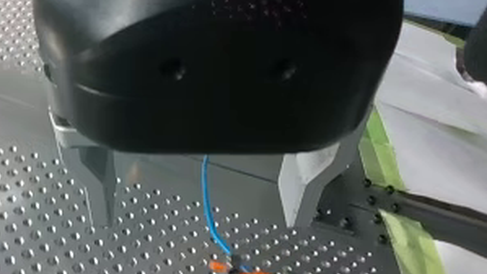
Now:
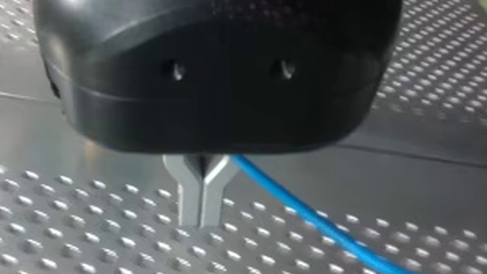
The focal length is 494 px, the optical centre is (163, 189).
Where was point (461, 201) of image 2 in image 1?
[246, 199]
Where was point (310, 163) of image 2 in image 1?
[149, 159]
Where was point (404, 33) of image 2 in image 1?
hidden
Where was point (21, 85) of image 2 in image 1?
out of view
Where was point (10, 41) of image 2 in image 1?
out of view
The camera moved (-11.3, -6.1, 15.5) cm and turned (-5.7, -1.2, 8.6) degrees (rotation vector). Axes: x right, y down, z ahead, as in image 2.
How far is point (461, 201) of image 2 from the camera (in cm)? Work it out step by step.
In image 1: (246, 199)
Lens distortion: small
With the camera's turn undone = (246, 199) rotated by (5.7, 1.2, -8.6) degrees = (254, 136)
Parallax in x = 254 - 461 = -207 px
Pixels from centre = 254 - 163 = 91 px
Depth = (focal length * move right - pixels from centre * move ahead) / parallax = (494 * (-11.3) - 91 * 15.5) / (-207) = (-5582.2 - 1410.5) / (-207) = -6992.7 / (-207) = 33.8 cm
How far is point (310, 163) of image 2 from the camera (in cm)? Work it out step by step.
In image 1: (149, 159)
Lens distortion: small
With the camera's turn undone = (149, 159) rotated by (5.7, 1.2, -8.6) degrees = (151, 111)
Parallax in x = 151 - 310 = -159 px
Pixels from centre = 151 - 163 = -12 px
Depth = (focal length * move right - pixels from centre * move ahead) / parallax = (494 * (-11.3) - (-12) * 15.5) / (-159) = (-5582.2 - (-186)) / (-159) = -5396.2 / (-159) = 33.9 cm
